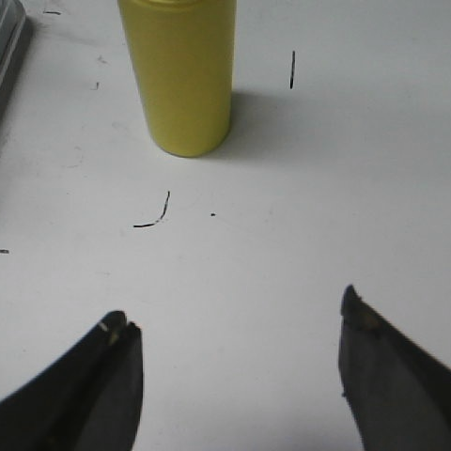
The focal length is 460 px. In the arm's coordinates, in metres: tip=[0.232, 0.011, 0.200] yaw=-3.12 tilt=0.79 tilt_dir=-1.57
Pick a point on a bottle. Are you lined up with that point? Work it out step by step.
Bottle: pixel (180, 39)
Where the gripper would land if lowered straight down: (236, 395)
Offset right in the image ≈ -0.025 m
Offset up in the image ≈ 0.164 m
Image right, in the arm's axes = (cos(yaw), sin(yaw)) = (cos(-3.12), sin(-3.12)) = (-1.000, -0.022)
Image up, in the arm's axes = (-sin(yaw), cos(yaw)) = (0.022, -1.000)
Move = offset right × image right + offset up × image up = -0.025 × (-1.000, -0.022) + 0.164 × (0.022, -1.000) = (0.029, -0.163) m
Goal = tip + move = (0.232, 0.011) + (0.029, -0.163) = (0.261, -0.152) m
Length of the move = √(0.029² + (-0.163)²) = 0.166 m
Lined up (within 0.02 m)? 0.166 ≥ 0.02, so no
